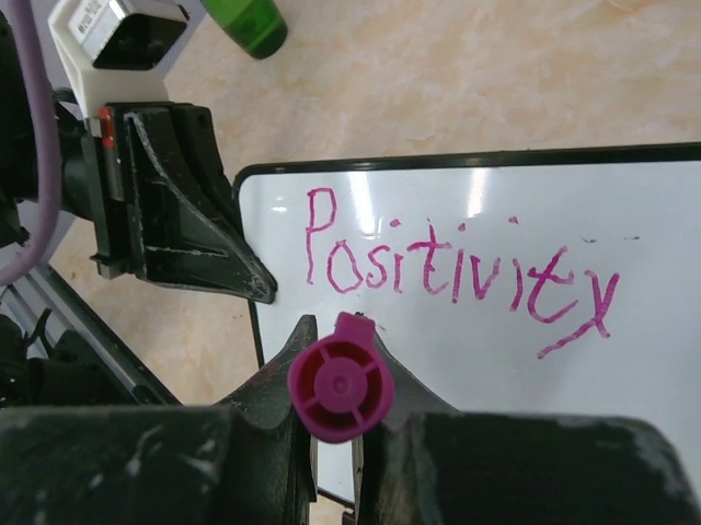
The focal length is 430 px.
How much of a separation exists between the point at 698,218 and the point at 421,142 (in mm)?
254

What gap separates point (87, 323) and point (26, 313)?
5.41 inches

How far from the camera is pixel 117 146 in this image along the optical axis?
8.70 inches

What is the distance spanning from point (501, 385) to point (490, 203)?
7.9 centimetres

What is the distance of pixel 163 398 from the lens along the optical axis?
16.01 inches

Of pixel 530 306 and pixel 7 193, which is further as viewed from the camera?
pixel 7 193

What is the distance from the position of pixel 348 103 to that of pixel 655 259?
341 millimetres

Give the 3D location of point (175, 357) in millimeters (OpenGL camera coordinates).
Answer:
(-170, -88, -415)

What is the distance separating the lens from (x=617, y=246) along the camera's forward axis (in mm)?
148

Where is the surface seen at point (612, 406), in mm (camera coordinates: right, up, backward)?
(100, -54, -163)

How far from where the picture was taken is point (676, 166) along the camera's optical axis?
0.133m

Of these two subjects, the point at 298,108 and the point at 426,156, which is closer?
the point at 426,156

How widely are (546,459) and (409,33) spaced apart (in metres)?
0.459

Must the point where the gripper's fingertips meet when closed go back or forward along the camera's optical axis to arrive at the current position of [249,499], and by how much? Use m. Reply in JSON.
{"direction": "back", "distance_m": 0.115}

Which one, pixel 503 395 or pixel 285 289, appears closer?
pixel 503 395

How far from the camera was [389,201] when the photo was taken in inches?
7.50

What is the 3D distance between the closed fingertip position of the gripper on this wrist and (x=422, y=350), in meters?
0.069

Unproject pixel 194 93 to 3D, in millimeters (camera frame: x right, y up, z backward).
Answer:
(-210, 232, -572)

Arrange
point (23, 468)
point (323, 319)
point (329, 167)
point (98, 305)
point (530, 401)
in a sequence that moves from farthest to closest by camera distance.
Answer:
point (98, 305), point (323, 319), point (329, 167), point (530, 401), point (23, 468)

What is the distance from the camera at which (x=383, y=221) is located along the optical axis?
195 millimetres

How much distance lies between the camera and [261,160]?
0.457 meters

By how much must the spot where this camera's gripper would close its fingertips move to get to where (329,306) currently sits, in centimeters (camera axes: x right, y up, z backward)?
(-0.8, -0.1, -7.8)

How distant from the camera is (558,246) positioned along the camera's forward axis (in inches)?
6.23

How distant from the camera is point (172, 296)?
44.9cm

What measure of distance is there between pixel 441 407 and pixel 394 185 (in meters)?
0.127

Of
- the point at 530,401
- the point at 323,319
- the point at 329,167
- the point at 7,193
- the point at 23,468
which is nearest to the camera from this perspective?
the point at 23,468

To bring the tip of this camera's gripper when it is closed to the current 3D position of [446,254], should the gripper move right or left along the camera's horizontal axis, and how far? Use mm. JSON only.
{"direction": "right", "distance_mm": 44}
